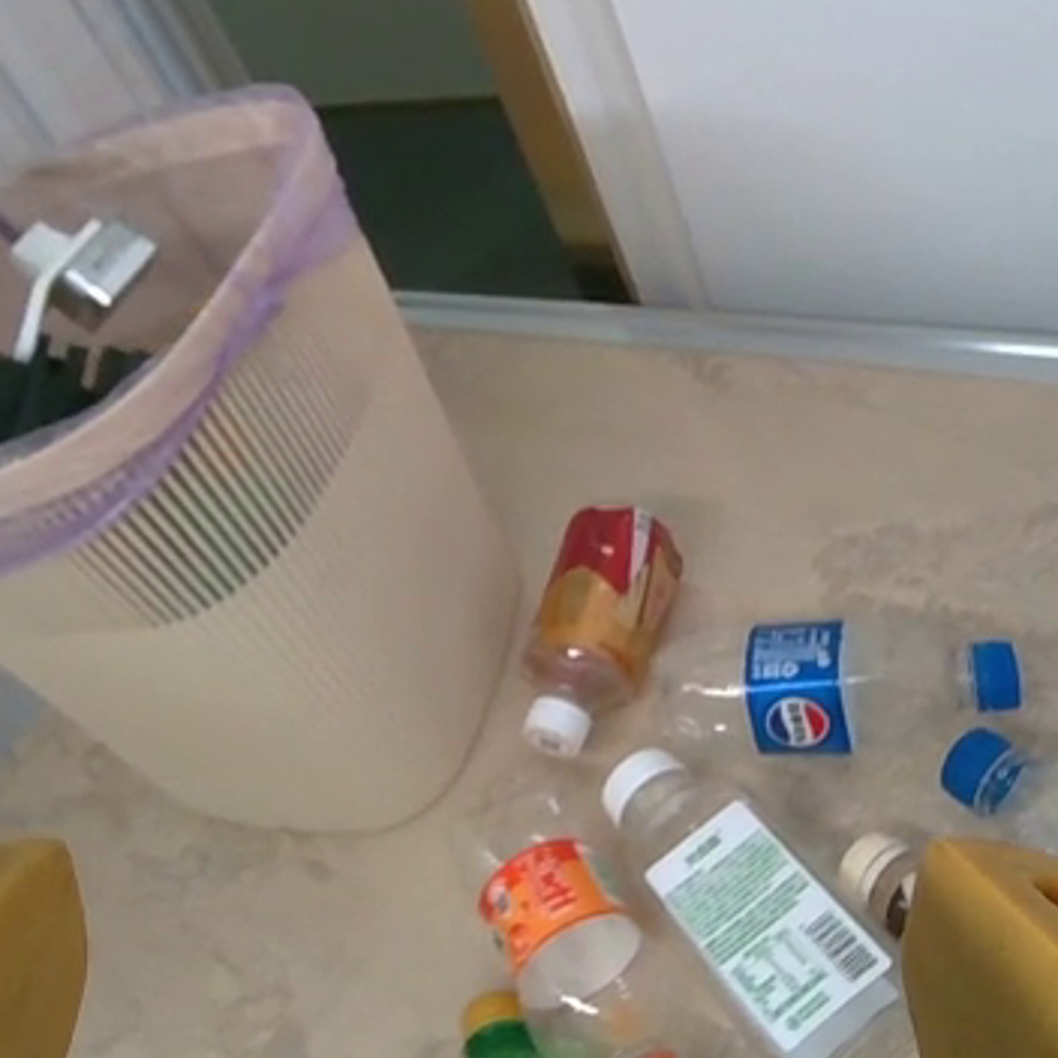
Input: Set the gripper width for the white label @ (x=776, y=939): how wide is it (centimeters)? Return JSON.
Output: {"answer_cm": 5.3}
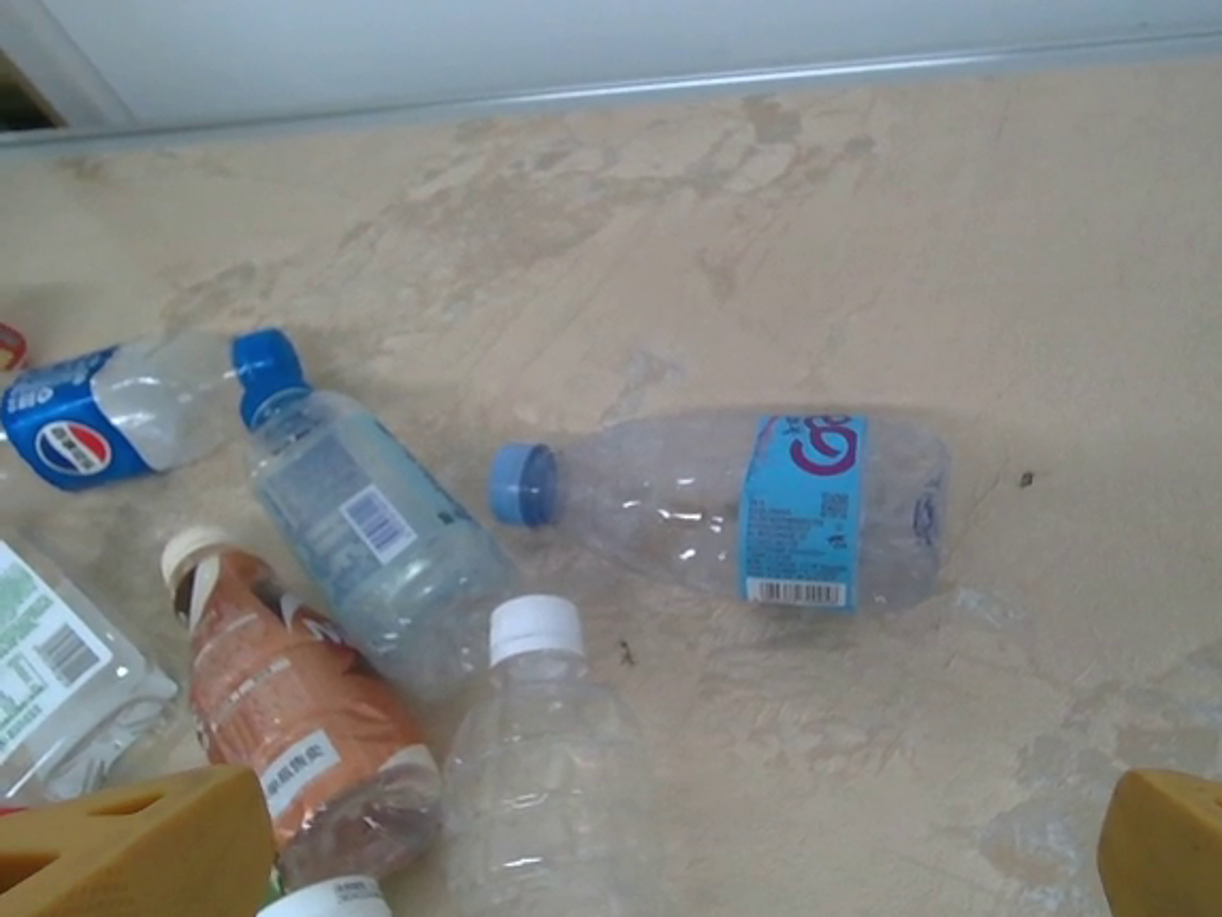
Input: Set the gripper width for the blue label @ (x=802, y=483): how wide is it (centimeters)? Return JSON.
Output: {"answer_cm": 3.7}
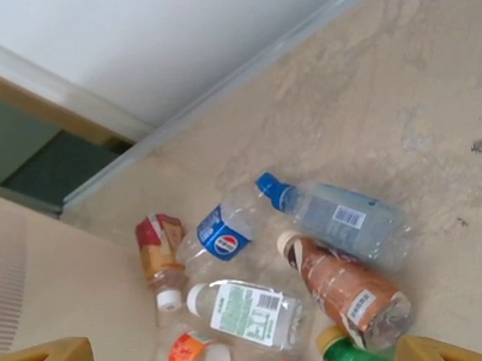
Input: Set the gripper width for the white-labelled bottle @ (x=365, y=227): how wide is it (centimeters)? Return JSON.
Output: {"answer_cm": 5.5}
